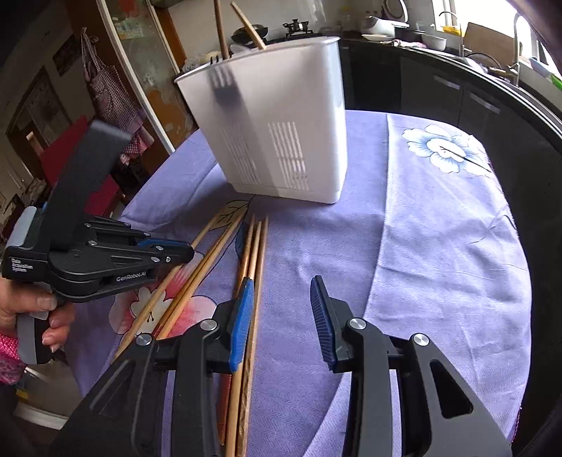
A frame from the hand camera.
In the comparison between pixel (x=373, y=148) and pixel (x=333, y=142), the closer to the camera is pixel (x=333, y=142).
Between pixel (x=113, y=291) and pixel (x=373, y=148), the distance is 328 millimeters.
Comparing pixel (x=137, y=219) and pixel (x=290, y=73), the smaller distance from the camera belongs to pixel (x=290, y=73).
